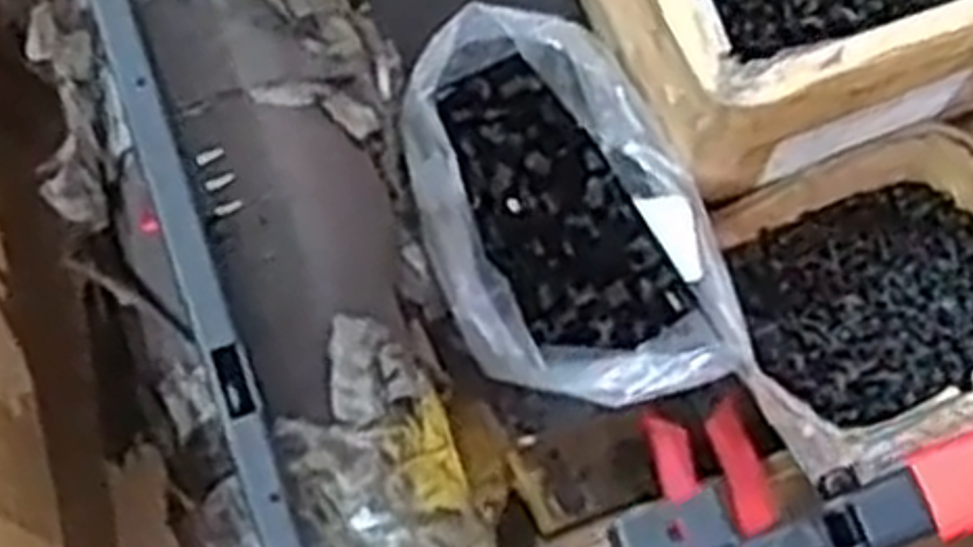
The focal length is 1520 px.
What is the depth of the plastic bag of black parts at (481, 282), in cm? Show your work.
Edges: (478, 2), (628, 408)
Real span ≈ 20.5 cm
Apparent span = √((628 − 478)² + (408 − 2)²) = 433 px
Depth = focal length × real span ÷ apparent span = 1520 × 20.5 ÷ 433 = 72.0 cm
